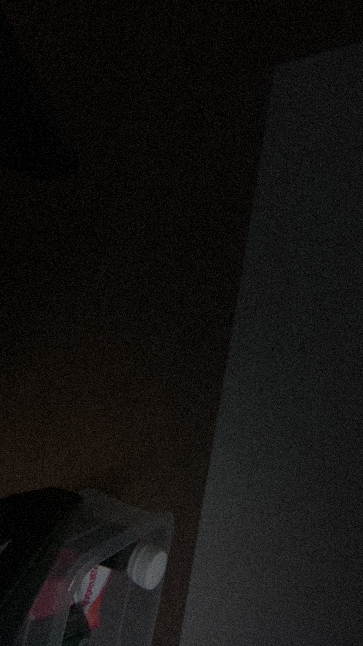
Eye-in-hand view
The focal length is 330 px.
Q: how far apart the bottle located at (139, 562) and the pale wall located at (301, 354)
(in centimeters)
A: 40
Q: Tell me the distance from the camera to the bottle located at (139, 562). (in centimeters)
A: 26
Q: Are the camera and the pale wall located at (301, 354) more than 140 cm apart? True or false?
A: False.
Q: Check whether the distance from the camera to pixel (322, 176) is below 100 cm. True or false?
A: True.
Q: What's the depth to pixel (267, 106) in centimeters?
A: 63
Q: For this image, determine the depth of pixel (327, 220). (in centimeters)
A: 55
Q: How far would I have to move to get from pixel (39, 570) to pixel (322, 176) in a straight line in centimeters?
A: 65
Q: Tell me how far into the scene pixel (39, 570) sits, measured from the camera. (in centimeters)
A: 6
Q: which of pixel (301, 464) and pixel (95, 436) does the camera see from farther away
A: pixel (301, 464)
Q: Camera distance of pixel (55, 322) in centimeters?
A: 29
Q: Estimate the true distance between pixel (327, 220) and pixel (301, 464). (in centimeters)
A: 41
